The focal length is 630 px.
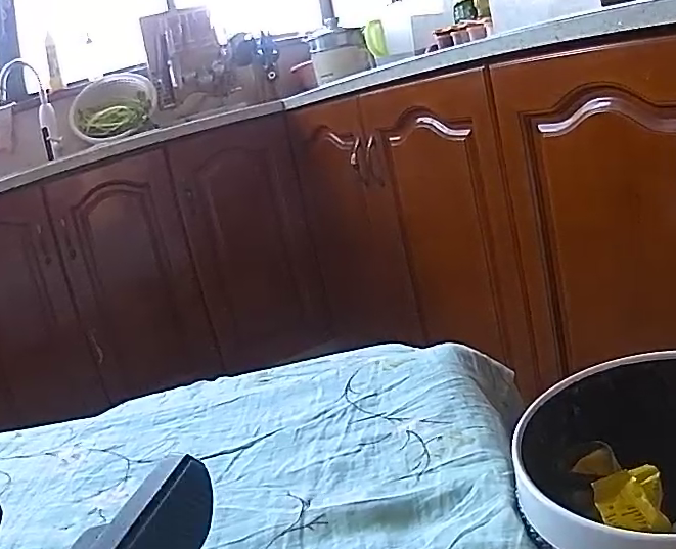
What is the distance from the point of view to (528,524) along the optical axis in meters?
0.316

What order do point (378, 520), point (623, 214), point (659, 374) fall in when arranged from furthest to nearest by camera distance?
point (623, 214) > point (659, 374) > point (378, 520)

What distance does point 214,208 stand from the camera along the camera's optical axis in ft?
5.600

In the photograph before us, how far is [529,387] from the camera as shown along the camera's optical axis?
111.2 centimetres

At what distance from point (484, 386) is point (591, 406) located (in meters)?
0.146

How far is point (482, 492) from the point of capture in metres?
0.356

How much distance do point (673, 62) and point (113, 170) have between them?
1376 mm

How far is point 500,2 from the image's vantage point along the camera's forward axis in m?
1.272

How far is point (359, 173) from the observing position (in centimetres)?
142.9

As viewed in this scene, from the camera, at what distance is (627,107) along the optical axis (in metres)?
0.712

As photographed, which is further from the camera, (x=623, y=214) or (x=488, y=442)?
(x=623, y=214)

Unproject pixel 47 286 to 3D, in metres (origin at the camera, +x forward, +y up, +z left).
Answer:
(1.549, -0.031, 0.778)

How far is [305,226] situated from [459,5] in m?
0.776

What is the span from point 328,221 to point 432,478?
1335 millimetres

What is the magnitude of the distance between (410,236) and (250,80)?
104.1 cm

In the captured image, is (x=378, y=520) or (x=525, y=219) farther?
(x=525, y=219)

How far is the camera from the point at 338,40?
6.016 ft

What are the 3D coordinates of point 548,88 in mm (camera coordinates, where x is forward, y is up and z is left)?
(827, 266, -290)

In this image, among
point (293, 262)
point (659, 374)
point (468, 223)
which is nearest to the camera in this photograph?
point (659, 374)

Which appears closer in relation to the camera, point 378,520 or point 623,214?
point 378,520

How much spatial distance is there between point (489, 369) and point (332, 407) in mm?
160

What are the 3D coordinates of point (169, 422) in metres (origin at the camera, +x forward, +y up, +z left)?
(0.581, -0.139, 0.166)

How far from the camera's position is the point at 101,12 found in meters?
2.103
